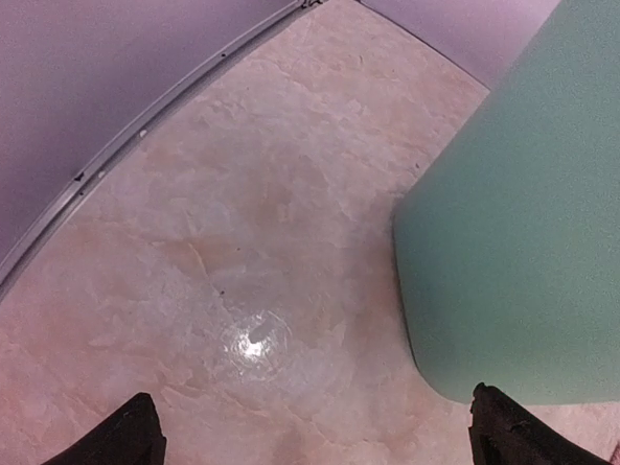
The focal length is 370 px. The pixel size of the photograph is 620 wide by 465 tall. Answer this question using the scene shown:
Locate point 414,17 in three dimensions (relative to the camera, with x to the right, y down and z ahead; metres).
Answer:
(0.147, -0.304, 0.447)

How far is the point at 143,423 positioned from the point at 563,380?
0.168m

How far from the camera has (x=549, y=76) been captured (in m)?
0.127

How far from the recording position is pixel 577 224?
0.390 ft

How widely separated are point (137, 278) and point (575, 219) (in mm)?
246

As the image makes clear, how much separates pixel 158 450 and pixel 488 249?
0.167 m

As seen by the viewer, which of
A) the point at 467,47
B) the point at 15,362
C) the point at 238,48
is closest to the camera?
the point at 15,362

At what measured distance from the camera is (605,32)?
0.313 ft

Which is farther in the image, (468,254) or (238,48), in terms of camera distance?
(238,48)

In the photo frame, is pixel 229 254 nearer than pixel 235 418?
No

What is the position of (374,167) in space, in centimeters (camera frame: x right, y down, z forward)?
(5.7, -5.7, 31.8)

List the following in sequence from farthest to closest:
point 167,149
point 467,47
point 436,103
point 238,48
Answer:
point 467,47 > point 436,103 > point 238,48 > point 167,149

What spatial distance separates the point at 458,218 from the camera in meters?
0.197

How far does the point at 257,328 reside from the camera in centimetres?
23.6

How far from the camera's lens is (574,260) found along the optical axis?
0.120 metres

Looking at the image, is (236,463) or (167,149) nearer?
(236,463)

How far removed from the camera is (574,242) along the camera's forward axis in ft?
0.394

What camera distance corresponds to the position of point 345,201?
29.5cm

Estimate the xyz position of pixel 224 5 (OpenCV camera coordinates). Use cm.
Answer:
(-8.5, -22.5, 31.3)

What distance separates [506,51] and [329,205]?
1.171 feet

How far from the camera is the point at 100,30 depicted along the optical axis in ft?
0.660

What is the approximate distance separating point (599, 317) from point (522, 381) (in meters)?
0.068

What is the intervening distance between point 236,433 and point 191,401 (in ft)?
0.112
